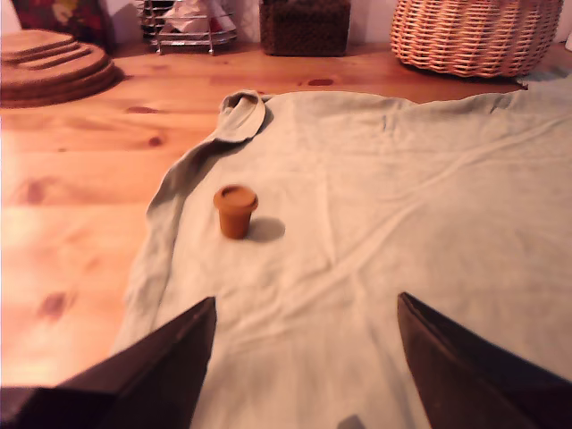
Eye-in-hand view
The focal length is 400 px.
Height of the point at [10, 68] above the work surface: 3.7 centimetres.
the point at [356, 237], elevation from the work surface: 0.0 centimetres.
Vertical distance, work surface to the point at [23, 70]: 3.4 centimetres.
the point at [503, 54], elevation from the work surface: 3.9 centimetres.
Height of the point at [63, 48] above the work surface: 4.3 centimetres.
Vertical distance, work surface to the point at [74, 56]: 3.4 centimetres.
